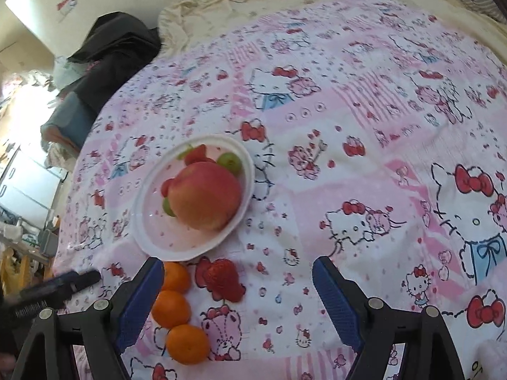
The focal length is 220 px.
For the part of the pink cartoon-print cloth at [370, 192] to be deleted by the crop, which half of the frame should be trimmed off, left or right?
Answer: Right.
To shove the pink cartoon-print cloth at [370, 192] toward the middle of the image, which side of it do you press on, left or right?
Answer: Right.
